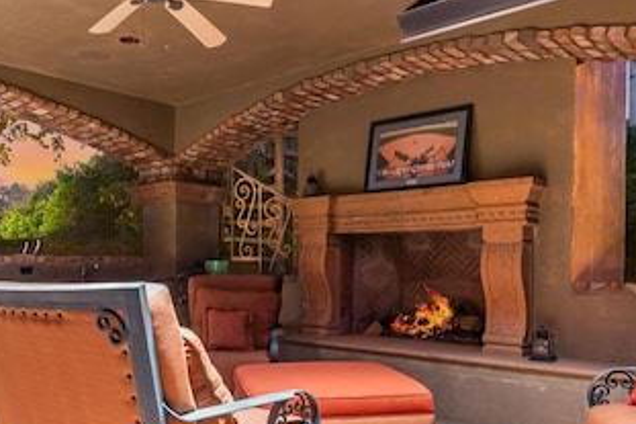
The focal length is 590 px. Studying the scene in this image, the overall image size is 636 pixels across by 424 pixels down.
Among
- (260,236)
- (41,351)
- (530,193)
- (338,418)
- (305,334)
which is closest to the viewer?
(41,351)

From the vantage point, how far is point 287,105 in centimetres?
566

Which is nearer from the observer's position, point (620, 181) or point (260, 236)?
point (620, 181)

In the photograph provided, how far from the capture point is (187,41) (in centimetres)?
468

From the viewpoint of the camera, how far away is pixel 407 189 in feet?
16.3

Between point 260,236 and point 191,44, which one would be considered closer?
point 191,44

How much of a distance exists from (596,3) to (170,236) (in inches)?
174

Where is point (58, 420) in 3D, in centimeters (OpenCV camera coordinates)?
(-99, 80, 214)

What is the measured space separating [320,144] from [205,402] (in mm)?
3852

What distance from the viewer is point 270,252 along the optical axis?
663cm

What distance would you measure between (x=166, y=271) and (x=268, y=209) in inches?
51.6

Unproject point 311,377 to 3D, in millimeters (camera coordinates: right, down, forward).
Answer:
(-41, 956, 3326)

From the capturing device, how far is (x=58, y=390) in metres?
2.06

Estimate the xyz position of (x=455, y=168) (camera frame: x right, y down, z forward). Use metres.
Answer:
(1.05, -0.32, 4.75)

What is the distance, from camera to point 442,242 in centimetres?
529

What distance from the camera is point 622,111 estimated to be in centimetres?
468

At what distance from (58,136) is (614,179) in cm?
547

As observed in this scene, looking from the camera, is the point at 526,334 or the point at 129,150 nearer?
the point at 526,334

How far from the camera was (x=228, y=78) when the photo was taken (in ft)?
18.5

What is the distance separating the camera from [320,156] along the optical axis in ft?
18.6

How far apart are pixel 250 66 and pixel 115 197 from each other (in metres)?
2.61

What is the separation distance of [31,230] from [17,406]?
4.18m

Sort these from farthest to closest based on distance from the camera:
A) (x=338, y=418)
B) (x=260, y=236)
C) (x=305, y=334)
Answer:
1. (x=260, y=236)
2. (x=305, y=334)
3. (x=338, y=418)
